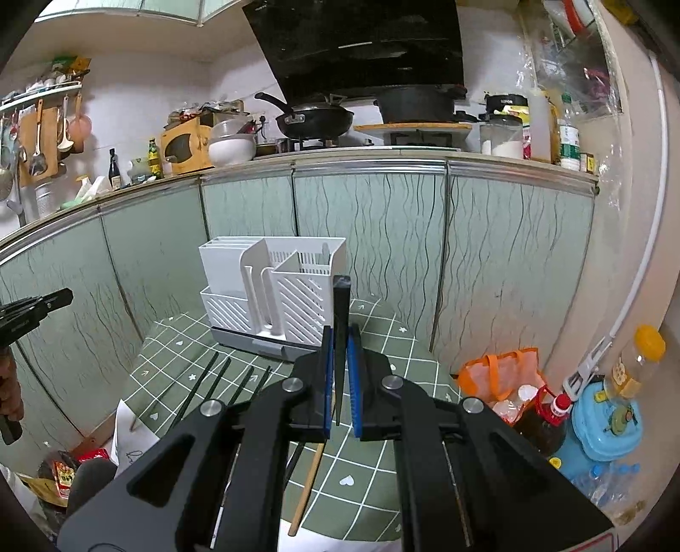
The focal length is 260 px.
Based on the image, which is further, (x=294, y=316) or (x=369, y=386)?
(x=294, y=316)

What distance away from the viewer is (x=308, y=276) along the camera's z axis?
33.0cm

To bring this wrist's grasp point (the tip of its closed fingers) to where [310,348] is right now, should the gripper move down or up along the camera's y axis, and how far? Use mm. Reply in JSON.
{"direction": "down", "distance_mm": 79}

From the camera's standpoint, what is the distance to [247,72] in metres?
1.203

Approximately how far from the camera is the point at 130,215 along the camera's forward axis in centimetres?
64.9

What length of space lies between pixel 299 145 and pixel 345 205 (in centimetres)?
45.8

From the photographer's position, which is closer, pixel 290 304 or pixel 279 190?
pixel 290 304

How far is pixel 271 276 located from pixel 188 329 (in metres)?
0.281

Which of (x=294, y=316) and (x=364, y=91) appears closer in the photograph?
(x=294, y=316)

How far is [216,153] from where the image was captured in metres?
0.815

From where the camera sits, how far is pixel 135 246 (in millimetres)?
689

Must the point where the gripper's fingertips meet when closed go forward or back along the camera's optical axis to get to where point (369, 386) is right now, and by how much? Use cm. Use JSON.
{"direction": "back", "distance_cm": 4.6}

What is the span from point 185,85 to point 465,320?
6.393ft

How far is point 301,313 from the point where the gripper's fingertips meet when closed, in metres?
0.238

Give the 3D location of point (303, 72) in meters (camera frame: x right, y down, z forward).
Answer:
(-0.160, -0.955, 0.975)

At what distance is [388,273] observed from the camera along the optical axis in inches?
29.67

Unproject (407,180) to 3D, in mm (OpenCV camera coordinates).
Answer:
(182, -234, 627)

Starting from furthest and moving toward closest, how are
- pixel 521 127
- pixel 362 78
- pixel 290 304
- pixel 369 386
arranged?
pixel 362 78 → pixel 521 127 → pixel 290 304 → pixel 369 386

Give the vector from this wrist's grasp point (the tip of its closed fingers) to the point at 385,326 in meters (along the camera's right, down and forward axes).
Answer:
(0.091, 0.068, 0.356)

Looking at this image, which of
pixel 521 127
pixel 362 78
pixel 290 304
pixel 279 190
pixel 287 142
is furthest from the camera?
pixel 287 142

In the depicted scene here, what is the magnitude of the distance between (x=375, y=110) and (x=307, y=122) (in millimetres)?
440

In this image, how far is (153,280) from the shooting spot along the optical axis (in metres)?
0.776

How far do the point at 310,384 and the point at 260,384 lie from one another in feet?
1.030

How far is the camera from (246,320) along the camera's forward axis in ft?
1.309

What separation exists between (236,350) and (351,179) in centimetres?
51.9

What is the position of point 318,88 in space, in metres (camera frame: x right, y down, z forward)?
(-0.094, -0.904, 1.052)

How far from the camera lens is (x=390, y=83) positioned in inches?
37.06
